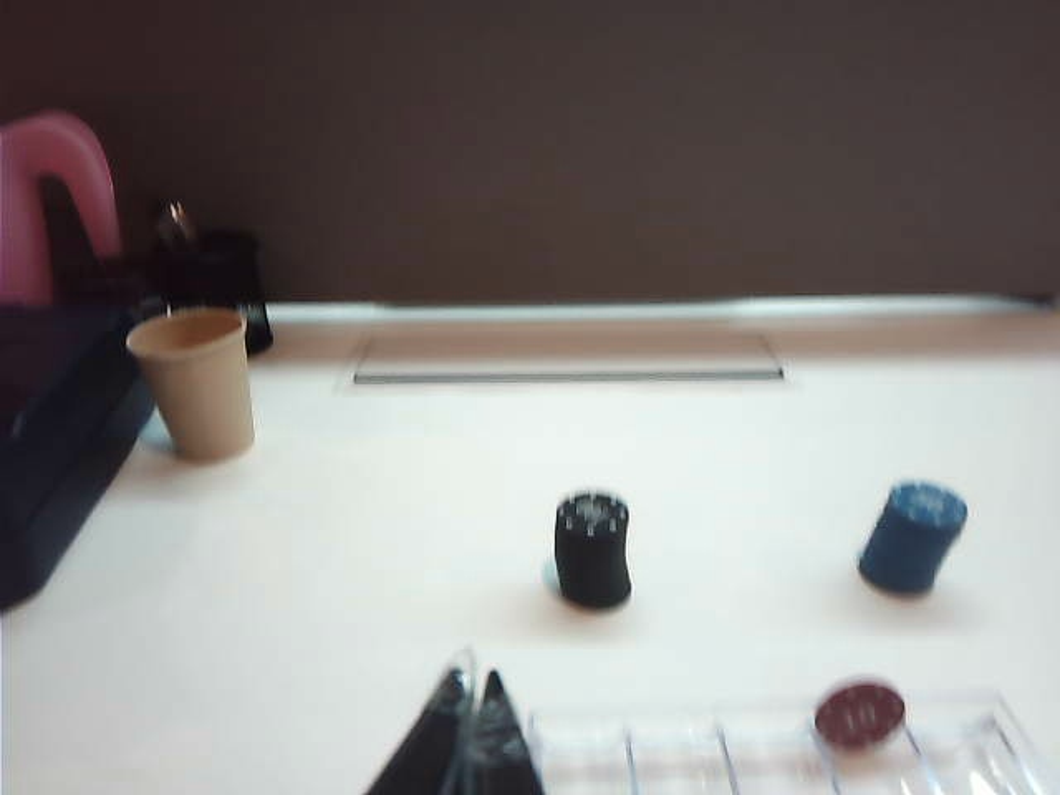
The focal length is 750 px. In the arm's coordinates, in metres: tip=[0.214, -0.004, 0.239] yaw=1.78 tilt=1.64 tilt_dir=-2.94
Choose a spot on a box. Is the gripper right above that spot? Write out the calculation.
Box: at (663, 752)
Going straight down, the gripper lands: below the picture
Gap right in the picture ≈ 0.050 m
Gap up in the picture ≈ 0.161 m
Picture right, in the arm's axes = (cos(yaw), sin(yaw)) = (cos(1.78), sin(1.78)) = (-0.208, 0.978)
Picture up, in the arm's axes = (-sin(yaw), cos(yaw)) = (-0.978, -0.208)
Move = gap right · picture right + gap up · picture up = 0.050 · (-0.208, 0.978) + 0.161 · (-0.978, -0.208) = (-0.168, 0.015) m
Goal = tip + move = (0.214, -0.004) + (-0.168, 0.015) = (0.046, 0.011) m
Length of the move = √((-0.168)² + 0.015²) = 0.169 m
Lined up (within 0.02 m)? 0.169 ≥ 0.02, so no
